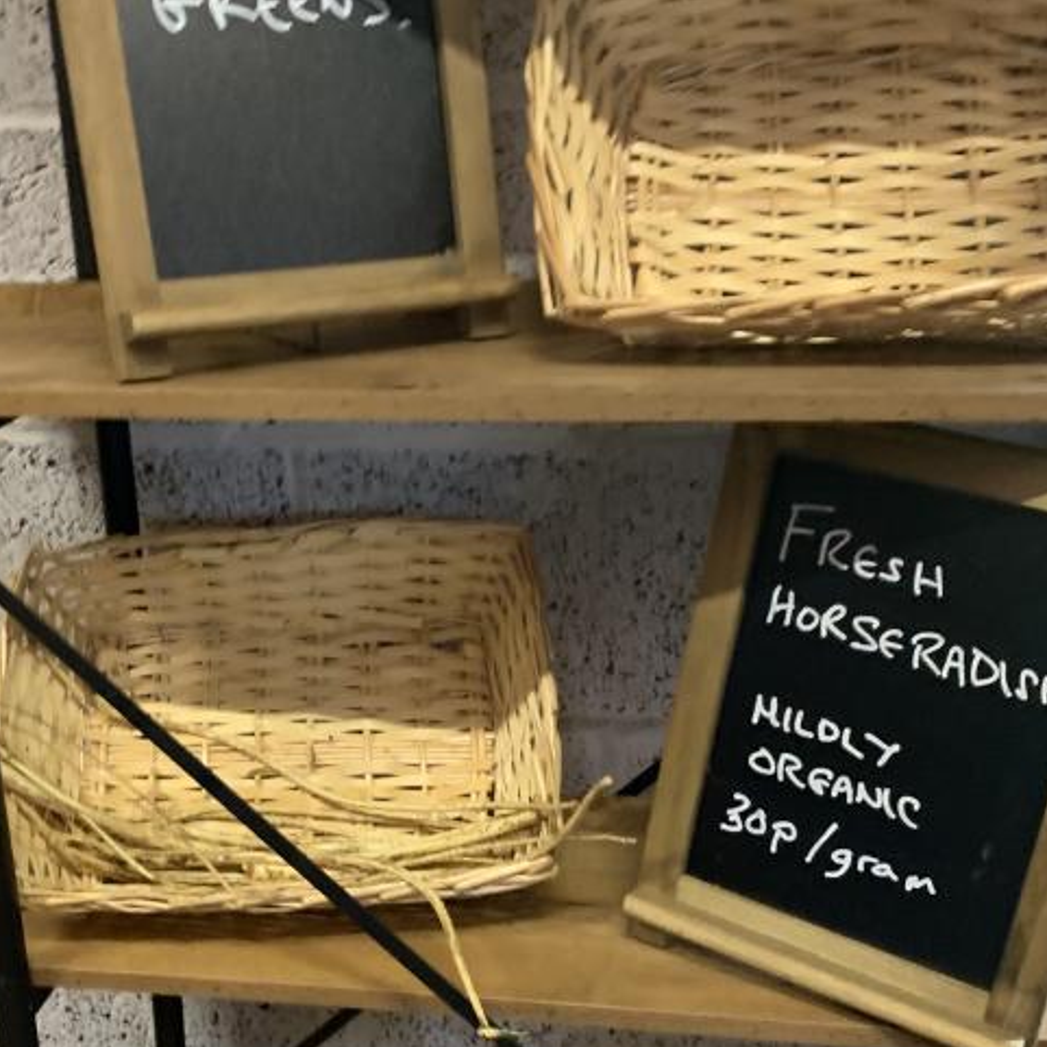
[request] How far off is the framed chalkboard sign at (908, 717) from whoever took this picture? Answer in metres. Tell me briefly.
[reply] Depth: 1.43 metres.
